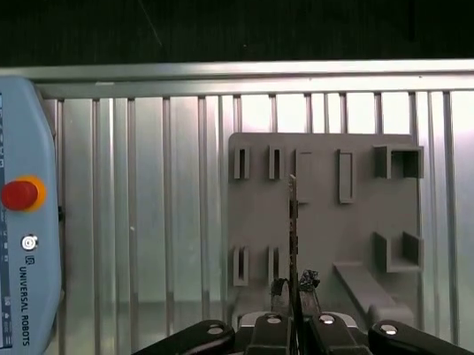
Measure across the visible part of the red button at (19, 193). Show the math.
Actual size ≈ 2.8 cm
Endpoints: (19, 181), (19, 210)
Size in pixels = 210 − 181 = 29 px
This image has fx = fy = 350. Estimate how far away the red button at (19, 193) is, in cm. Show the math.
Distance = focal length × actual size ÷ size in pixels = 350 × 2.8 ÷ 29 = 33.8 cm
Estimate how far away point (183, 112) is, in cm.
39.2
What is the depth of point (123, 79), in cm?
39.5
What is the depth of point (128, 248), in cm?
38.6
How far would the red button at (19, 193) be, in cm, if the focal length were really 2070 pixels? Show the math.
Distance = focal length × actual size ÷ size in pixels = 2070 × 2.8 ÷ 29 = 199.9 cm
